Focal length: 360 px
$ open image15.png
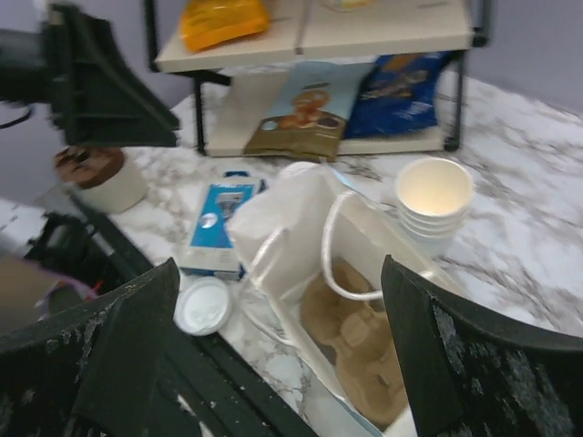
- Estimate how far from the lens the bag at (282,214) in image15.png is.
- The camera is 36.4 centimetres from the bag at (282,214) in image15.png.
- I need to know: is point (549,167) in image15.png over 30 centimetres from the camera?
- Yes
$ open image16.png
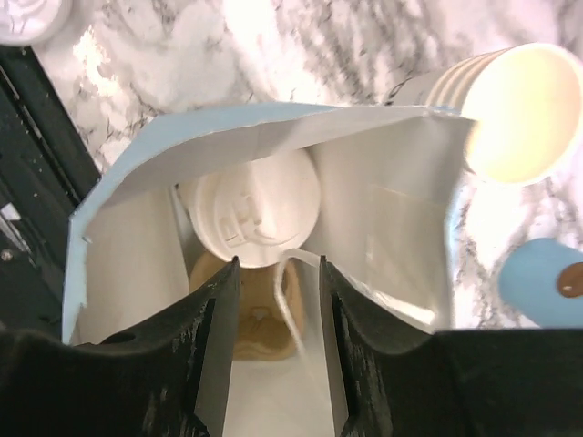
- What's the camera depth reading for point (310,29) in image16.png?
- The depth is 32.9 centimetres.
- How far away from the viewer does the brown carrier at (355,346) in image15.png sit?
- The brown carrier at (355,346) in image15.png sits about 43.5 centimetres away.
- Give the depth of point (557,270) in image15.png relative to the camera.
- Around 50.4 centimetres.
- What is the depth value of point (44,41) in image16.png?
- About 29.2 centimetres from the camera.
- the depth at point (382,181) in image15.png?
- The depth is 64.6 centimetres.
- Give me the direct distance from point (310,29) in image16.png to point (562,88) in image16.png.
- 20.9 centimetres
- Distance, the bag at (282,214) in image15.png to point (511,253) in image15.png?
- 38.0 centimetres
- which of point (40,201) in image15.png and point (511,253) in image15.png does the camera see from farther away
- Point (40,201) in image15.png, by depth.
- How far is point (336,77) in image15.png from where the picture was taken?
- It's roughly 72.4 centimetres from the lens.
